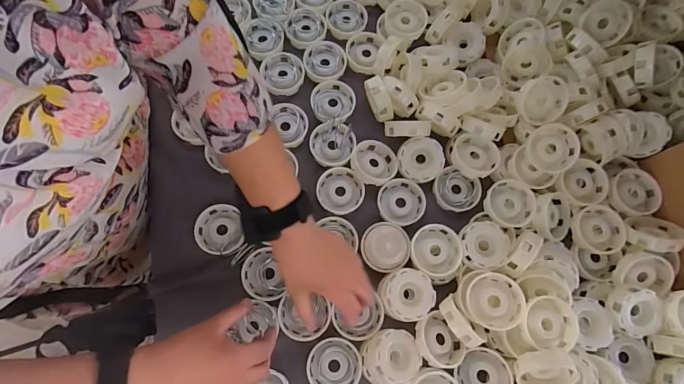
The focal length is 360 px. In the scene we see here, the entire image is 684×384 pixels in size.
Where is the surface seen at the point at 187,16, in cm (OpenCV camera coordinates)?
(-11.1, -12.7, 26.3)

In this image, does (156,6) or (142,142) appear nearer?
(156,6)

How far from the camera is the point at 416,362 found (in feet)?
1.438

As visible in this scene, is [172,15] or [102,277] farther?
[102,277]

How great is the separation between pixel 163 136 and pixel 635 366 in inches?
27.51

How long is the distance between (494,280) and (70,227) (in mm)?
446

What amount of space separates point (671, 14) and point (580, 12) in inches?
6.06

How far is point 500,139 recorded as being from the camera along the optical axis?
21.09 inches

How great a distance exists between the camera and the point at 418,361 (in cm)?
43.9

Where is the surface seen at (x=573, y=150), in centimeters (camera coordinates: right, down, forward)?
(32.1, -5.8, 50.4)

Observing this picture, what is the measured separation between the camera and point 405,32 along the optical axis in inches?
24.14

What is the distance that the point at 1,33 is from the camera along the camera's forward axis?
171 millimetres

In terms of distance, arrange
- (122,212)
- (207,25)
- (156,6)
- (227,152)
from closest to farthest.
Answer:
1. (156,6)
2. (207,25)
3. (227,152)
4. (122,212)

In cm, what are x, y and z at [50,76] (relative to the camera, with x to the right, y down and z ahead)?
(-16.1, -6.4, 20.1)

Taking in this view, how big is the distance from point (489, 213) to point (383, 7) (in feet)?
1.314

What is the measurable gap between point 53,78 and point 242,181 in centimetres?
16.4

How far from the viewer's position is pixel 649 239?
470 mm

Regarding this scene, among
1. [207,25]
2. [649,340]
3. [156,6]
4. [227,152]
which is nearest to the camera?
[156,6]

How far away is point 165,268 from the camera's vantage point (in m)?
0.484

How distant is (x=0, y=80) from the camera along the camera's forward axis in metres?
0.185

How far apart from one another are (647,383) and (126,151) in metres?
0.679

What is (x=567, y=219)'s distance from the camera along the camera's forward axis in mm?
519

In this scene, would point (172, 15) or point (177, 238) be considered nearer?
point (172, 15)
